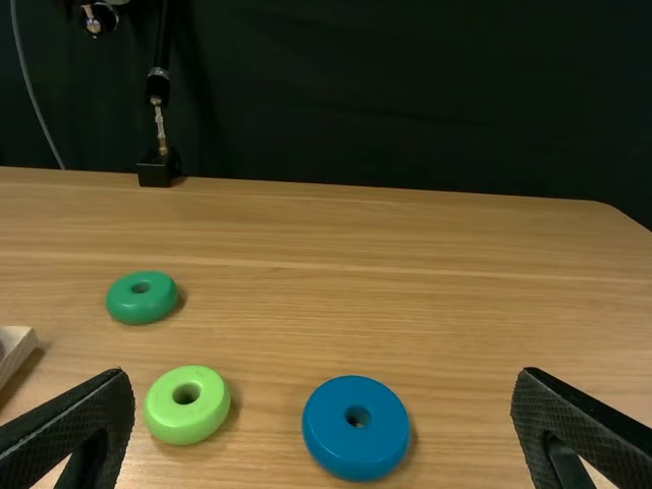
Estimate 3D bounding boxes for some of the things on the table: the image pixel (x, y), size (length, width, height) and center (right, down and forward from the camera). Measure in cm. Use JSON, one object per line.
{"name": "blue ring", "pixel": [356, 428], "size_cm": [6.4, 6.2, 2.1], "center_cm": [1.8, 11.7, 24.7]}

